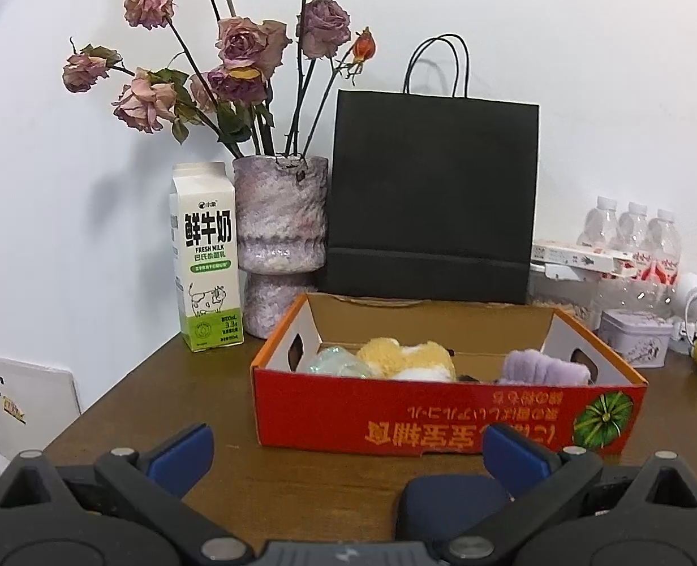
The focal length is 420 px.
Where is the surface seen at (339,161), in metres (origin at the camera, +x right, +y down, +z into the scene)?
(-0.011, -0.151, 0.507)

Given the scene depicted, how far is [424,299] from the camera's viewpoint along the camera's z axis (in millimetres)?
526

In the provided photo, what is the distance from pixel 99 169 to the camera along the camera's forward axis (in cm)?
65.0

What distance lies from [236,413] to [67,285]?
0.57 meters

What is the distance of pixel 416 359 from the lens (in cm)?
37.2

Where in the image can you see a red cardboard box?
(430, 418)

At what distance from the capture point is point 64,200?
0.67m

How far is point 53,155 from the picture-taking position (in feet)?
2.13

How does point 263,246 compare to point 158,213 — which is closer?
point 263,246

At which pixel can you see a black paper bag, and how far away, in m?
[433,194], 0.504 m

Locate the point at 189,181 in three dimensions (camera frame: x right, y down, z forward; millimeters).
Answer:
(-196, -128, 486)

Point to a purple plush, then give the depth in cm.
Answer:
[546,367], 33.4 cm

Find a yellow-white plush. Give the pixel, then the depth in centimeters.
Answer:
[405,361], 37.6 centimeters

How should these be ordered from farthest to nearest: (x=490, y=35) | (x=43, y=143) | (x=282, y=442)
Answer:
(x=43, y=143)
(x=490, y=35)
(x=282, y=442)

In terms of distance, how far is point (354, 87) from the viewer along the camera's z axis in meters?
0.59

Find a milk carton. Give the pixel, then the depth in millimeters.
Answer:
(207, 259), 499 millimeters

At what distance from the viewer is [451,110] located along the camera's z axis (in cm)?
48.1

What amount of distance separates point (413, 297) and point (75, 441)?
416 millimetres

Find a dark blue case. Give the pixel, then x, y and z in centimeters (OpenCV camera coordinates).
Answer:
(450, 502), at (6.2, 13.2, 22.4)

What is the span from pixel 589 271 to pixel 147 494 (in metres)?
0.55

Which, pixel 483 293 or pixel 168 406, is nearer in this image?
pixel 168 406

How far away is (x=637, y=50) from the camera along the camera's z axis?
20.09 inches

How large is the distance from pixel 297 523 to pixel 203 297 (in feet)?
1.09
